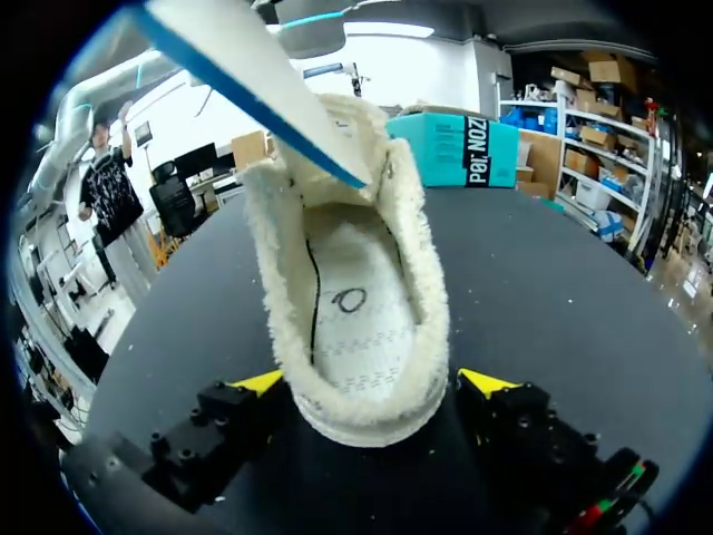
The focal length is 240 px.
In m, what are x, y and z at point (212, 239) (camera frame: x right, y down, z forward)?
(-0.265, -0.076, 0.318)

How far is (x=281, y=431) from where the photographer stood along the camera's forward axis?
94mm

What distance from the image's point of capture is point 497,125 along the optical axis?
330 millimetres

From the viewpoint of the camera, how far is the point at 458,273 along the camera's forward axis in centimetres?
18.5

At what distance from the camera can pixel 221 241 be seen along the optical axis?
0.990ft

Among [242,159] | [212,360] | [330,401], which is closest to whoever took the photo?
[330,401]

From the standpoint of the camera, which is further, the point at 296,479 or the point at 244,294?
the point at 244,294

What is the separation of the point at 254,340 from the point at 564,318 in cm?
22.7

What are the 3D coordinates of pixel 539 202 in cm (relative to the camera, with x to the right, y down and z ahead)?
(33.3, -16.4, 35.5)

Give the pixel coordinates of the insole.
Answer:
(257, 84)

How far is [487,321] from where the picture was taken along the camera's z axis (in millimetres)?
141

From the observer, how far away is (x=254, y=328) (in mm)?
153

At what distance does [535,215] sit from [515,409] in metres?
0.350

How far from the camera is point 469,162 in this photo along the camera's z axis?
377 mm

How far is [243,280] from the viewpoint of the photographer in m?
0.205

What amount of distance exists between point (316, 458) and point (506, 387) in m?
0.088

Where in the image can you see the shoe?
(357, 336)

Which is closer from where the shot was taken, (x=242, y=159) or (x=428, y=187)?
(x=428, y=187)

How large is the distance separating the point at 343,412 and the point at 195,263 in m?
0.305
